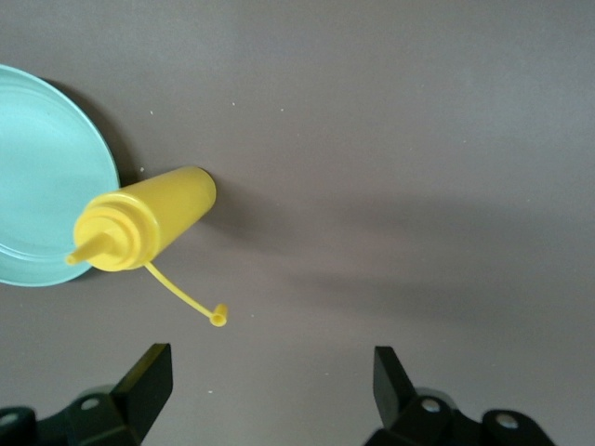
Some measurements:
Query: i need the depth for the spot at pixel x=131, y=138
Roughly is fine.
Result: Approximately 13 inches.
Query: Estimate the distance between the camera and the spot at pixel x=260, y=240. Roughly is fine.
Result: Approximately 14 inches.
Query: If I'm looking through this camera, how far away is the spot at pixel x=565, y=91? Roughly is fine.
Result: Approximately 12 inches.
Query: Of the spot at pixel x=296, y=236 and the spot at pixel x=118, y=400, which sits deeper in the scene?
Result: The spot at pixel x=296, y=236.
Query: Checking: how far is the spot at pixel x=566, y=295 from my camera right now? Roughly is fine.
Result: Approximately 14 inches.
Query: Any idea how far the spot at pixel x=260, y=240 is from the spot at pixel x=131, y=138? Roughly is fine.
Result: Approximately 6 inches.
